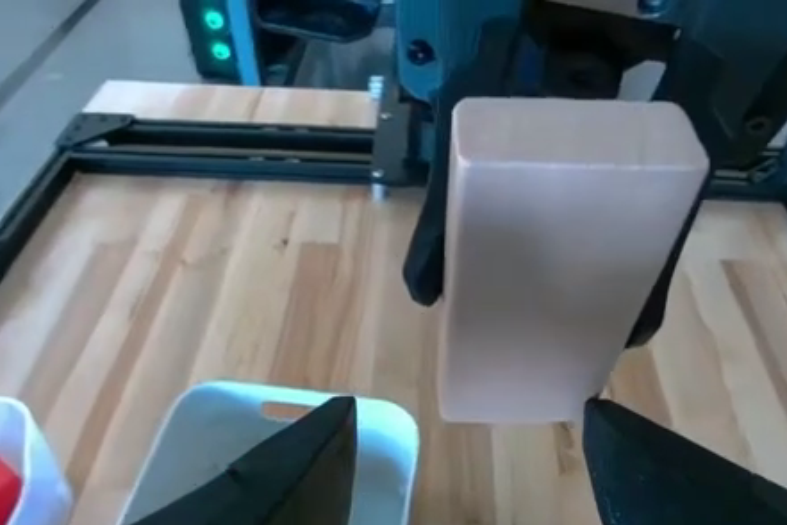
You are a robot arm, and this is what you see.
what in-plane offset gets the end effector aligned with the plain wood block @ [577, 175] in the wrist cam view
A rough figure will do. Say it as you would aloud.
right one centimetre; up five centimetres

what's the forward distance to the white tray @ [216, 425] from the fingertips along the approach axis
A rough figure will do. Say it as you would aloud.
twenty-one centimetres

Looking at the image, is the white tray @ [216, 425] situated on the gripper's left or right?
left

